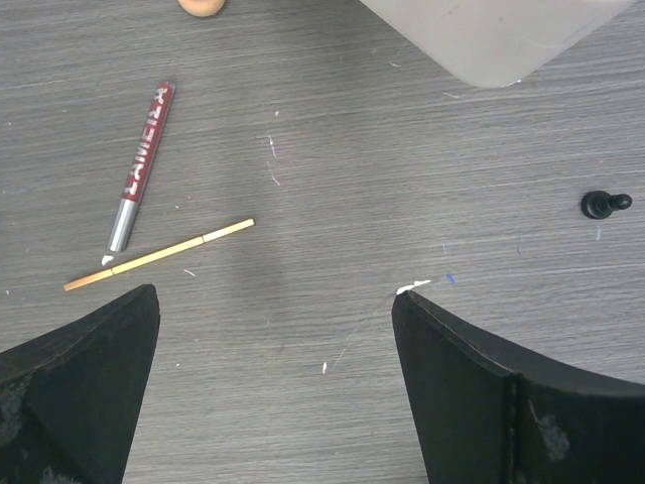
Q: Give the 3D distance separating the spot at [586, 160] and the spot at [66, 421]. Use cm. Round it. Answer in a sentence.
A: distance from the spot at [586, 160] to the spot at [66, 421] is roughly 37cm
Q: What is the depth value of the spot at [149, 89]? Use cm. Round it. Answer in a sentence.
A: The spot at [149, 89] has a depth from the camera of 32cm.
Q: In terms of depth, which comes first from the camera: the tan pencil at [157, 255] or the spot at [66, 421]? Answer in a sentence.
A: Of the two, the tan pencil at [157, 255] and the spot at [66, 421], the one nearest the camera is the spot at [66, 421].
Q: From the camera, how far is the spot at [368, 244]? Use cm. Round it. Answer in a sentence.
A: The z-distance from the camera to the spot at [368, 244] is 33cm.
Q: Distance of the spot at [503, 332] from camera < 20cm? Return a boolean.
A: False
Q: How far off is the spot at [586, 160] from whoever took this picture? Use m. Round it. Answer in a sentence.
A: The distance from the camera to the spot at [586, 160] is 0.34m.
